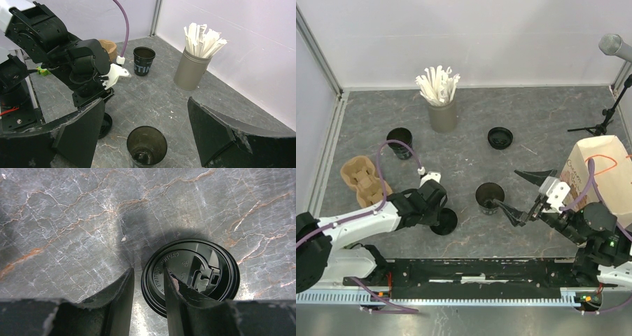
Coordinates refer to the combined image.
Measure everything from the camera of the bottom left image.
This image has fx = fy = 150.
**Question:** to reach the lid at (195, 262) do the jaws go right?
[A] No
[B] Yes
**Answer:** B

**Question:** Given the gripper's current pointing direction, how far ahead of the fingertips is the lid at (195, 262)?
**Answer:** 0.3 inches.

